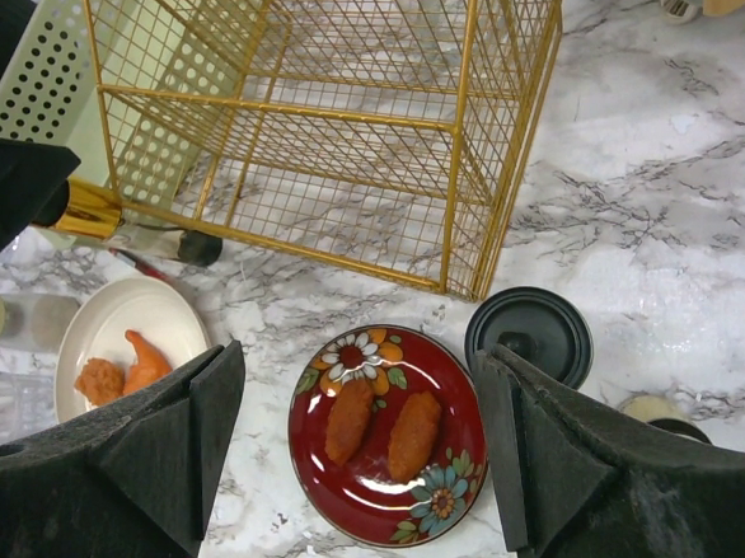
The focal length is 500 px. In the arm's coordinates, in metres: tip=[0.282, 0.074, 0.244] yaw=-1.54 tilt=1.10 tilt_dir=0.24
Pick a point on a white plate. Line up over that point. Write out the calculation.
White plate: at (137, 304)
Going straight down, the gripper lands at: (499, 369)
Error right in the image ≈ -0.348 m
Error up in the image ≈ 0.072 m
Image right, in the arm's axes = (cos(yaw), sin(yaw)) = (cos(-1.54), sin(-1.54)) = (0.031, -1.000)
Image up, in the arm's axes = (-sin(yaw), cos(yaw)) = (1.000, 0.031)
Move = error right × image right + error up × image up = -0.348 × (0.031, -1.000) + 0.072 × (1.000, 0.031) = (0.061, 0.350) m
Goal = tip + move = (0.282, 0.074) + (0.061, 0.350) = (0.343, 0.424) m
Distance to move = √(0.061² + 0.350²) = 0.355 m
Lined up before moving (within 0.02 m)? 0.355 ≥ 0.02, so no
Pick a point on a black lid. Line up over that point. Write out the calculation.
Black lid: at (526, 318)
Going straight down, the gripper lands at: (499, 369)
Error right in the image ≈ 0.035 m
Error up in the image ≈ 0.022 m
Image right, in the arm's axes = (cos(yaw), sin(yaw)) = (cos(-1.54), sin(-1.54)) = (0.031, -1.000)
Image up, in the arm's axes = (-sin(yaw), cos(yaw)) = (1.000, 0.031)
Move = error right × image right + error up × image up = 0.035 × (0.031, -1.000) + 0.022 × (1.000, 0.031) = (0.023, -0.034) m
Goal = tip + move = (0.282, 0.074) + (0.023, -0.034) = (0.305, 0.040) m
Distance to move = √(0.023² + (-0.034)²) = 0.041 m
Lined up before moving (within 0.02 m)? 0.041 ≥ 0.02, so no
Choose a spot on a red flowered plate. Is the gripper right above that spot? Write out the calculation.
Red flowered plate: at (380, 511)
Going straight down, the gripper lands at: (499, 369)
Error right in the image ≈ -0.091 m
Error up in the image ≈ -0.102 m
Image right, in the arm's axes = (cos(yaw), sin(yaw)) = (cos(-1.54), sin(-1.54)) = (0.031, -1.000)
Image up, in the arm's axes = (-sin(yaw), cos(yaw)) = (1.000, 0.031)
Move = error right × image right + error up × image up = -0.091 × (0.031, -1.000) + (-0.102) × (1.000, 0.031) = (-0.105, 0.088) m
Goal = tip + move = (0.282, 0.074) + (-0.105, 0.088) = (0.177, 0.162) m
Distance to move = √((-0.105)² + 0.088²) = 0.137 m
Lined up (within 0.02 m)? 0.137 ≥ 0.02, so no
